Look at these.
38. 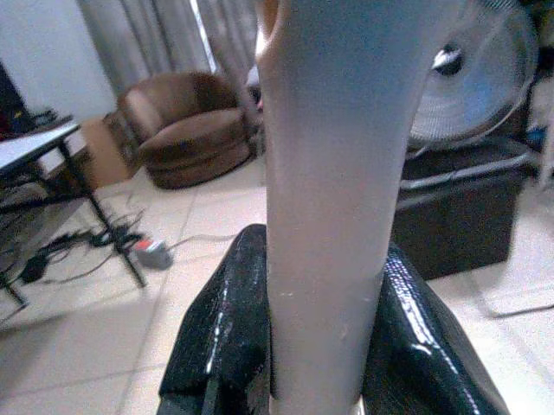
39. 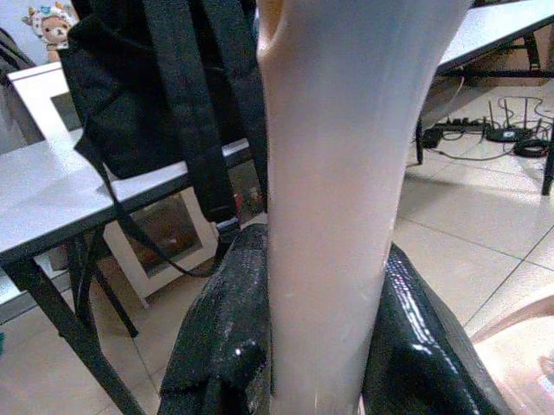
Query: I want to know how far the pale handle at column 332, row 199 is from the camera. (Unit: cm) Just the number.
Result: 5.5
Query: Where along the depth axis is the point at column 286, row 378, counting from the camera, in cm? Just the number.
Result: 7.1
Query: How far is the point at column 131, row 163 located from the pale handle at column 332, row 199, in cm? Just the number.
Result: 46.6
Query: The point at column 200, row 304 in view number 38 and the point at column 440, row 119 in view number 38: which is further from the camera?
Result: point at column 440, row 119 in view number 38
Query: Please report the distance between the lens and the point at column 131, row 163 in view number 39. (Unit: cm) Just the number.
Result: 46.8
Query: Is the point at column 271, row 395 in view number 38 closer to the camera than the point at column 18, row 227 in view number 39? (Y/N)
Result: Y
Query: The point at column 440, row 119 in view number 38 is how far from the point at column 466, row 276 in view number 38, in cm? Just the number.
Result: 46.1
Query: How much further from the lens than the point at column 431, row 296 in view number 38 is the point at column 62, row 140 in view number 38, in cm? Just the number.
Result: 97.5
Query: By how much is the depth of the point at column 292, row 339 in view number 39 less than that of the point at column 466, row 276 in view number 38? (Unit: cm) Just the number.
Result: 95.6
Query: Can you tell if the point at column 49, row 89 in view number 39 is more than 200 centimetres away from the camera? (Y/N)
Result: N
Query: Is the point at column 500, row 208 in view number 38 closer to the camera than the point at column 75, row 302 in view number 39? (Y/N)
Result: N
